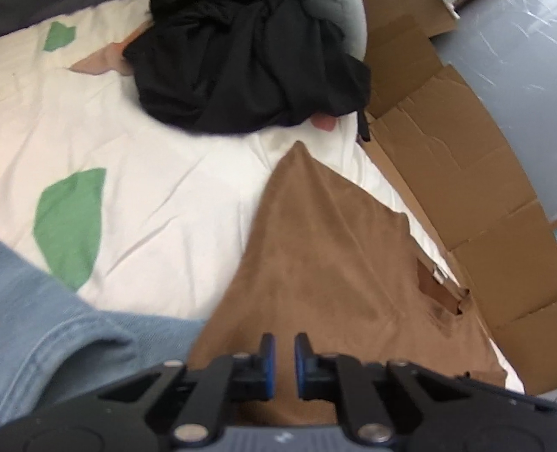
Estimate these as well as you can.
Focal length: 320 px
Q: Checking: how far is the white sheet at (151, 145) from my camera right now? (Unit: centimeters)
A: ~22 cm
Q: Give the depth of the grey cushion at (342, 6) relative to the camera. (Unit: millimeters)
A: ~302 mm
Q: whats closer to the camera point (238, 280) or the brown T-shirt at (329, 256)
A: point (238, 280)
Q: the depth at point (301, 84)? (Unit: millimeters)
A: ~276 mm
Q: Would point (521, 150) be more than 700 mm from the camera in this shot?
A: nope
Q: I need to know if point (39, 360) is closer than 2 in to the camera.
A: nope
